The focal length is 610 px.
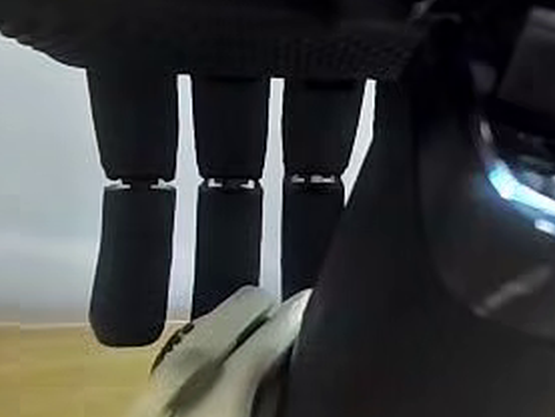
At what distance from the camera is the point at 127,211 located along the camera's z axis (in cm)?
14.5

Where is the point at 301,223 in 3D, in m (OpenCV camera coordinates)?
(0.006, 0.004, 0.150)

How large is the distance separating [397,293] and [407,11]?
29 mm

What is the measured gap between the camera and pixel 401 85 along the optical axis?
0.217 ft

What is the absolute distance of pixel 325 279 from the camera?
0.246 ft

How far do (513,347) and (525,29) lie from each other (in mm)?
29

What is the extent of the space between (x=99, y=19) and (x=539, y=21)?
1.77 inches

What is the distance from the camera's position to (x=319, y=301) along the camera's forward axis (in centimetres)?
7.7

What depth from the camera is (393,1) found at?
0.06 metres

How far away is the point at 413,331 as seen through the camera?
0.198 ft

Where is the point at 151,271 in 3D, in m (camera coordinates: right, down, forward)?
(-0.030, 0.015, 0.149)

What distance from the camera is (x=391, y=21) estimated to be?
6.2cm

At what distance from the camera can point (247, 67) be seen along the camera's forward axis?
7.9 centimetres

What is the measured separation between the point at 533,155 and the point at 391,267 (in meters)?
0.02

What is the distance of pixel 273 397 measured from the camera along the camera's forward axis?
0.312ft

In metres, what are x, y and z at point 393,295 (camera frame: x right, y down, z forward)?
(0.012, 0.009, 0.061)

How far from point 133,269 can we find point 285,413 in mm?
73
